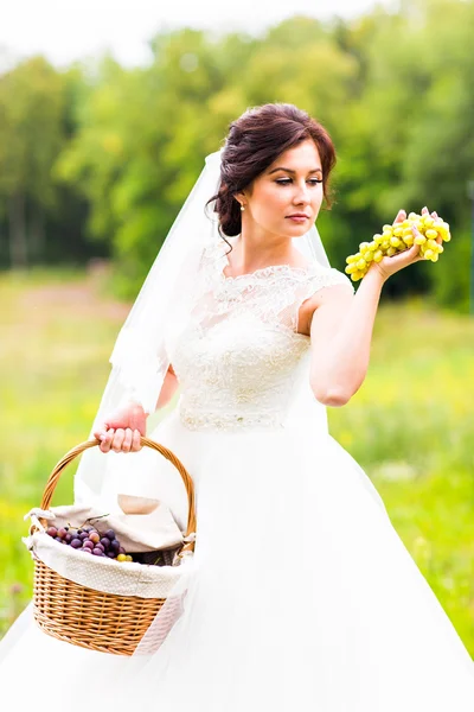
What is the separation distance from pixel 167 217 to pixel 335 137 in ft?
5.72

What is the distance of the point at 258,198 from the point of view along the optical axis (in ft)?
15.6

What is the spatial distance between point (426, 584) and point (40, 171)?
48.5 ft

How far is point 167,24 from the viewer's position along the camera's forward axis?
1837 cm

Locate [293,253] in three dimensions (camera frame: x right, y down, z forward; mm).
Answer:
(145, -264, 5012)

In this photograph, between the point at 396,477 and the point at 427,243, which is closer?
the point at 427,243

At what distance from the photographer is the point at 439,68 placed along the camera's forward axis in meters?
16.9

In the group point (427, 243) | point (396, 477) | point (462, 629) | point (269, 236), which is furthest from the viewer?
point (396, 477)

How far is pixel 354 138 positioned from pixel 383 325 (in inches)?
80.5

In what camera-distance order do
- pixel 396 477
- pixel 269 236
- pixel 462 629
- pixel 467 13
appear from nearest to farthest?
pixel 269 236 → pixel 462 629 → pixel 396 477 → pixel 467 13

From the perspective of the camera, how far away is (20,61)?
61.1 feet

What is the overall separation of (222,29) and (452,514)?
342 inches

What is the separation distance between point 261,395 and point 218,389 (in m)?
0.11

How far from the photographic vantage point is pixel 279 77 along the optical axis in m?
17.8

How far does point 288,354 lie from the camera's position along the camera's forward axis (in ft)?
15.6

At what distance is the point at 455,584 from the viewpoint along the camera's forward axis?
27.7ft

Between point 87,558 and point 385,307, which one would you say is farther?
point 385,307

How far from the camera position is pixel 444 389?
15581 mm

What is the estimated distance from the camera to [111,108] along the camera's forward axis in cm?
1899

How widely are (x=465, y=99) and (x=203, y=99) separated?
9.51 feet

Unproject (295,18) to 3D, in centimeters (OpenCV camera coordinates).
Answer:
(53, -306, 1765)

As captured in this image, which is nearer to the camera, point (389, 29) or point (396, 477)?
point (396, 477)

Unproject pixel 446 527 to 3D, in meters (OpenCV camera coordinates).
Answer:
(1.07, 0.87, 9.91)
